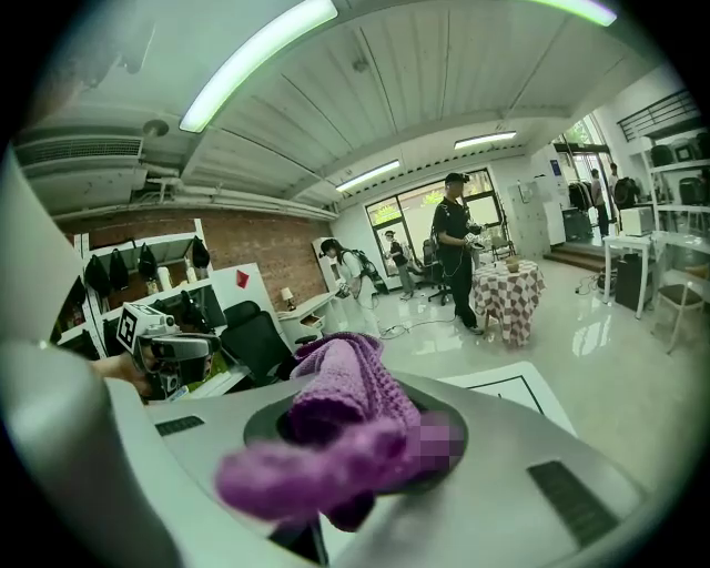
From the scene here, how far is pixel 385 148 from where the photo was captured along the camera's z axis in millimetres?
2211

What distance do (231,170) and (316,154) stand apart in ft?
4.276

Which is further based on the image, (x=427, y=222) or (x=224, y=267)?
(x=427, y=222)

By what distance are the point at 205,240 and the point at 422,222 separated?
4.798 metres

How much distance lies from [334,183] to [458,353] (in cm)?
384.7

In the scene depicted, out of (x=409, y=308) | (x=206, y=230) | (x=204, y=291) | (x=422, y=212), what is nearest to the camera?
(x=204, y=291)

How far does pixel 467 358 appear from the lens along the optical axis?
4.708 ft

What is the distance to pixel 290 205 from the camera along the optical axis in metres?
2.877

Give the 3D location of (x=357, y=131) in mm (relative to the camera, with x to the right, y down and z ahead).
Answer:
(15, -2254, 1903)

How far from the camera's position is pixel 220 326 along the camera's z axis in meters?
1.300

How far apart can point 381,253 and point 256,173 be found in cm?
371.2

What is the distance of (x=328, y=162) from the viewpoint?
2.532 metres

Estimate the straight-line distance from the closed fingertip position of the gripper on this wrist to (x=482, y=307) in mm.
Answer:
1762

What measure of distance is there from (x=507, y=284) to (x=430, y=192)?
13.135 ft

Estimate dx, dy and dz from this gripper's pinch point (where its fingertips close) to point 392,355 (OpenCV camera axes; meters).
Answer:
(0.447, 0.786, 1.881)

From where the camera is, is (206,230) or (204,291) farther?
(206,230)

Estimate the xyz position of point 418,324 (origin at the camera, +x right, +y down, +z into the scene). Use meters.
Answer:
(0.955, 0.561, 2.477)

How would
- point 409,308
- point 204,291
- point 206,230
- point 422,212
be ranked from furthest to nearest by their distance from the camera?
point 422,212, point 409,308, point 206,230, point 204,291

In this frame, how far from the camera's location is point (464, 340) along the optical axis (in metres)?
1.718

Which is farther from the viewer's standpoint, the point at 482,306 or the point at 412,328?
the point at 412,328

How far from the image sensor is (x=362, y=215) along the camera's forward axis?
4718 millimetres

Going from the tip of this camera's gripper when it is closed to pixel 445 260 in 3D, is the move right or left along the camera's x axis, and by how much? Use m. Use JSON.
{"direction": "right", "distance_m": 0.990}

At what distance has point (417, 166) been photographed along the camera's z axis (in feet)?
11.630

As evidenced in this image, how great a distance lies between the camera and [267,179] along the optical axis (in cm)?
237.6

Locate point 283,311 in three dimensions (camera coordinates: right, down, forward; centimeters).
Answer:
(-128.3, 40.5, 279.9)

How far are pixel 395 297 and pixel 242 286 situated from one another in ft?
11.234

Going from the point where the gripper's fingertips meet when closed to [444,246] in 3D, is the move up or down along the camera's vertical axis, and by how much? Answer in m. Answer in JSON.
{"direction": "up", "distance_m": 0.501}
